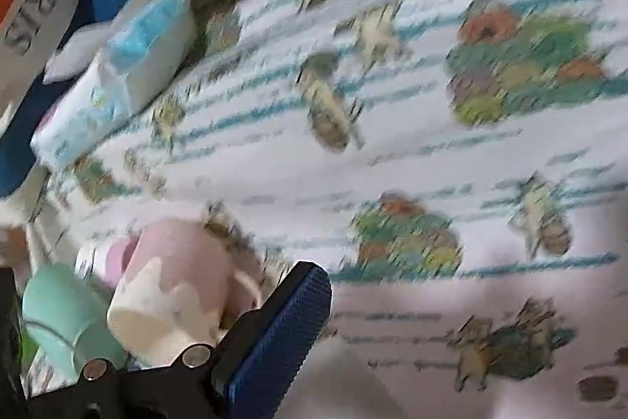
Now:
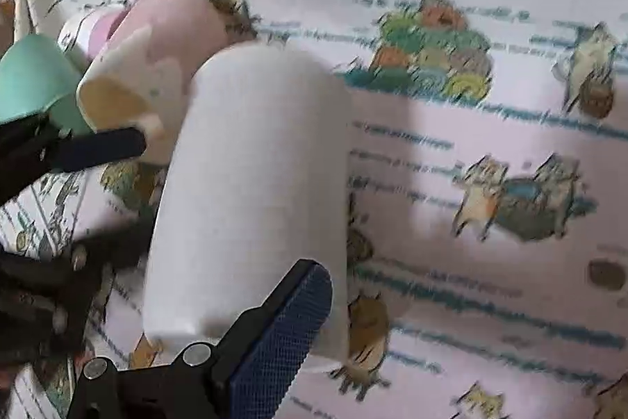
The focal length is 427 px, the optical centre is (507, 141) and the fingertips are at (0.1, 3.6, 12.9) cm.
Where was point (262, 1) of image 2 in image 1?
[250, 222]
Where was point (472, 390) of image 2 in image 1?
out of view
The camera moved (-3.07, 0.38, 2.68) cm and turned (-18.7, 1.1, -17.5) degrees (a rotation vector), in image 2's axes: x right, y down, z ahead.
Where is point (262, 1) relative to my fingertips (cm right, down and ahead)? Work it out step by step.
Match in image 1: (250, 222)
Lens distortion: too large to triangulate
Depth by eye ~ 23.5 cm
Right of the camera ~ -16.0 cm
Down from the camera ~ -9.1 cm
Offset = (right, down, depth) - fingertips = (-16.0, -9.1, 23.5) - (0.1, 3.6, 12.9) = (-16.1, -12.7, 10.6) cm
Between the fingers? no
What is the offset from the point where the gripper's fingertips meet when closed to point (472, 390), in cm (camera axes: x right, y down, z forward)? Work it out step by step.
Match in image 1: out of view, so can't triangulate
Depth by eye ~ 14.2 cm
Right of the camera ~ -1.3 cm
Down from the camera ~ 9.4 cm
Offset = (right, down, depth) - fingertips = (-1.3, 9.4, 14.2) - (0.1, 3.6, 12.9) = (-1.4, 5.8, 1.3) cm
Between the fingers? no
